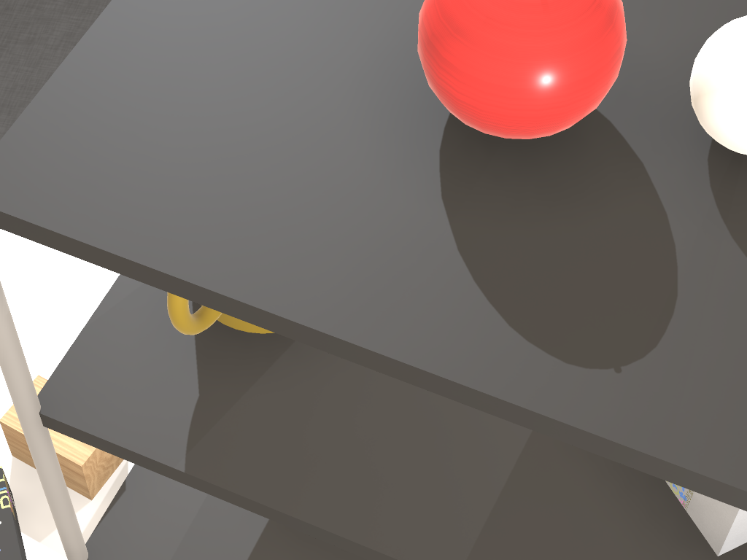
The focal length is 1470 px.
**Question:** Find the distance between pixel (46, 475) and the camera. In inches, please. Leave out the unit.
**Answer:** 30

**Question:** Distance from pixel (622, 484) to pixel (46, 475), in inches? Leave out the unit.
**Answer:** 12

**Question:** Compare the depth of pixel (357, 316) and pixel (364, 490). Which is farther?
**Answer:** pixel (364, 490)

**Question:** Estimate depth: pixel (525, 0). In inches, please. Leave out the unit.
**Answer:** 22

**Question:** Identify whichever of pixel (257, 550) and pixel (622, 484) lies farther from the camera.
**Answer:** pixel (257, 550)

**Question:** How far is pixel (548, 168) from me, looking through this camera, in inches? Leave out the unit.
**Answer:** 24

